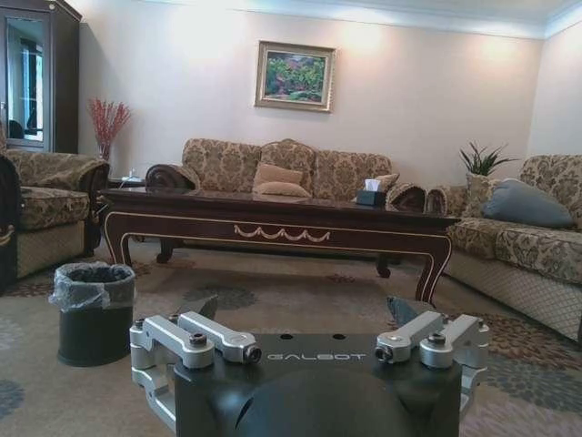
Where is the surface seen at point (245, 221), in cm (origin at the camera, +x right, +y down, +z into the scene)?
(-19.8, 0.3, 170.5)

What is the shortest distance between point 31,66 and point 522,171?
435.6 centimetres

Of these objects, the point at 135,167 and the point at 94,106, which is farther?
the point at 135,167

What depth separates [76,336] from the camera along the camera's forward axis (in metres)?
1.093

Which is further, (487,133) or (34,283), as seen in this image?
(487,133)

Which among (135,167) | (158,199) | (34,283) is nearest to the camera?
(158,199)

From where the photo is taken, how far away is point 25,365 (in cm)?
108.0

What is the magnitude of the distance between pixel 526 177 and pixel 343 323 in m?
2.020

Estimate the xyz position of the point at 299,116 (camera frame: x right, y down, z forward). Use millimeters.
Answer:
(139, -1117, 3785)

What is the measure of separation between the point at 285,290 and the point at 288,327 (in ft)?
1.659

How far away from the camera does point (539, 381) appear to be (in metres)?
1.219

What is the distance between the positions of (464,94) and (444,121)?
0.360m

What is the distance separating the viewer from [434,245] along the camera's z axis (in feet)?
5.782

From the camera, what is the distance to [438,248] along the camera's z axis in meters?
1.766

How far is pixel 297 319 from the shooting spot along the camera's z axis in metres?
1.626

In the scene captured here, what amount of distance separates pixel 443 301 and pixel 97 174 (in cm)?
232.6

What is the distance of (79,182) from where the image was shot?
2214mm

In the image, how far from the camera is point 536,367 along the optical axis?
4.352 feet

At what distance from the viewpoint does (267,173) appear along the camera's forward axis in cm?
343.4

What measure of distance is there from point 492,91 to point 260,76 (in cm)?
250.7

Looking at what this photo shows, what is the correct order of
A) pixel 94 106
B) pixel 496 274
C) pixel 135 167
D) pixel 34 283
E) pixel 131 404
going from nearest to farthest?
pixel 131 404
pixel 34 283
pixel 496 274
pixel 94 106
pixel 135 167

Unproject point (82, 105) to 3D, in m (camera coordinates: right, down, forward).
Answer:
(-2.135, -1.212, 3.690)

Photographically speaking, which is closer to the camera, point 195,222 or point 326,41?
point 195,222
